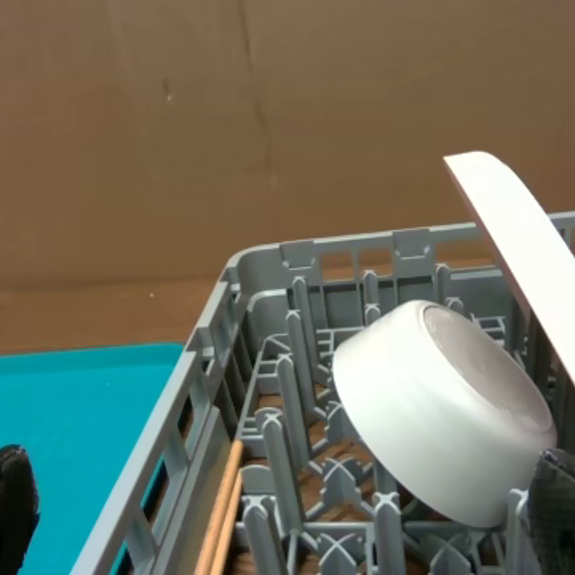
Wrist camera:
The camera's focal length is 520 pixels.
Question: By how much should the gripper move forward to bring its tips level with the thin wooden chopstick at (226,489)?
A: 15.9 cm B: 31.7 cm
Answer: A

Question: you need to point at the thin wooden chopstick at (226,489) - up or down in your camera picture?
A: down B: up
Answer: A

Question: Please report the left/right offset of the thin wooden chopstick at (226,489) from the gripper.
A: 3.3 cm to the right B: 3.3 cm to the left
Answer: B

